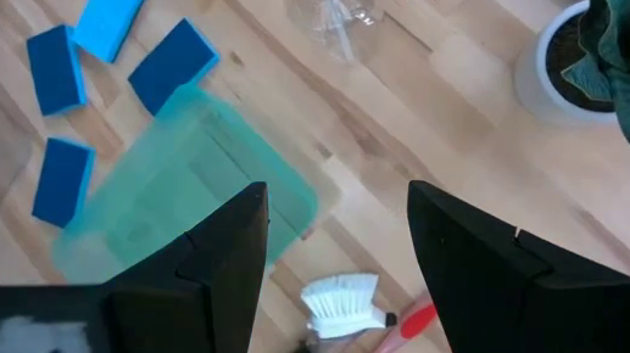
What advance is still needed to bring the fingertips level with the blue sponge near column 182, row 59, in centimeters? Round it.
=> About 36 cm, forward only.
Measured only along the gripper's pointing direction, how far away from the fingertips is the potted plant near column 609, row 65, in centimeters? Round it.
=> Looks like 12 cm.
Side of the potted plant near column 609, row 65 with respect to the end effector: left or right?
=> Right!
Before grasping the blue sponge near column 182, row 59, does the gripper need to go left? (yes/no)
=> Yes
